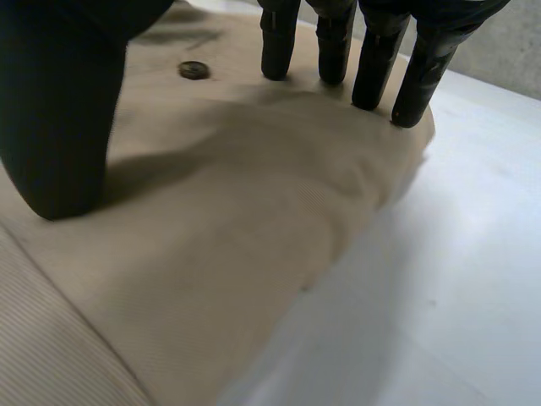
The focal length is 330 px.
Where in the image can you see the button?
[193, 69]

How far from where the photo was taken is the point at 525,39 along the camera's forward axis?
481 mm

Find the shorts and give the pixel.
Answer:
[237, 219]

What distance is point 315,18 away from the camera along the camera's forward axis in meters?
0.71

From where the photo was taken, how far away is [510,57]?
500mm

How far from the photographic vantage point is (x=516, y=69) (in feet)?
1.64

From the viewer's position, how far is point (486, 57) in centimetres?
52.0

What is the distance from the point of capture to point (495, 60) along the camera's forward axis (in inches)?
20.17

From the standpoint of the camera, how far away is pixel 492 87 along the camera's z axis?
1.657 ft

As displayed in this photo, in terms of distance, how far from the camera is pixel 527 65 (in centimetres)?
48.9
